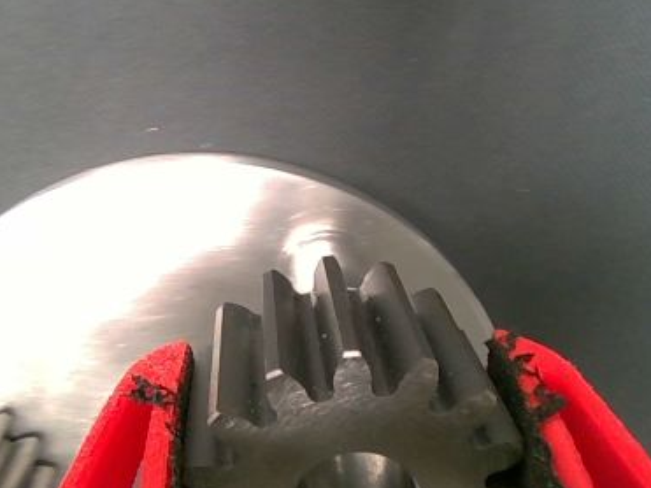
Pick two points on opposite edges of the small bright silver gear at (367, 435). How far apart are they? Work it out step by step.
Real size ≈ 3.7 cm
Edges: (199, 432), (518, 438)
Apparent size = √((518 − 199)² + (438 − 432)²) = 319 px
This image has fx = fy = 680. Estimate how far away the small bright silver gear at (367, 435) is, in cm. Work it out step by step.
Distance from the camera = focal length × real size ÷ apparent size = 680 × 3.7 ÷ 319 = 7.9 cm
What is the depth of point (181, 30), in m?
0.132
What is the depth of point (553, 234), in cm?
14.7
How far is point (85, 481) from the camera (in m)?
0.068
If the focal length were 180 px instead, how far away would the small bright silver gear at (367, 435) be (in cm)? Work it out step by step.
Distance from the camera = focal length × real size ÷ apparent size = 180 × 3.7 ÷ 319 = 2.1 cm
